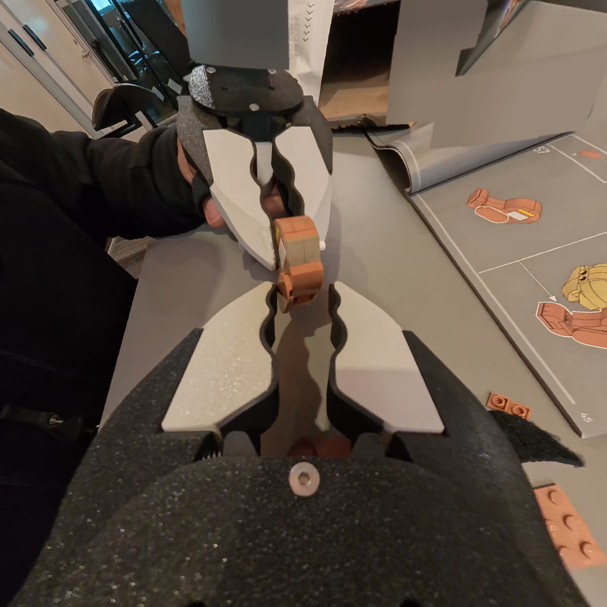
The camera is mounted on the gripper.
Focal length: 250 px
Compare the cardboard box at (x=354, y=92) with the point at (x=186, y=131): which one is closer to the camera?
The point at (x=186, y=131) sits closer.

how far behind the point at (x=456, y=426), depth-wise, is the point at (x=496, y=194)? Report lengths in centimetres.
Looks like 12.8 cm.

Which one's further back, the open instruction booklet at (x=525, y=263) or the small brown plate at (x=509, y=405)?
That would be the open instruction booklet.

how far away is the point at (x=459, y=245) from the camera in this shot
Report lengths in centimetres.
I'd estimate 18.1 cm.

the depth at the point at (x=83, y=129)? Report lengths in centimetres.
Roughly 245.6 cm.

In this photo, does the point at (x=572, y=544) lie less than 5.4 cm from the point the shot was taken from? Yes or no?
No

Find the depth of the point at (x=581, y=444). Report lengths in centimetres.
About 11.4 cm from the camera.

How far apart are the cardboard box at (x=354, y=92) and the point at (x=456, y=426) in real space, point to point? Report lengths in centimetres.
~43.9 cm

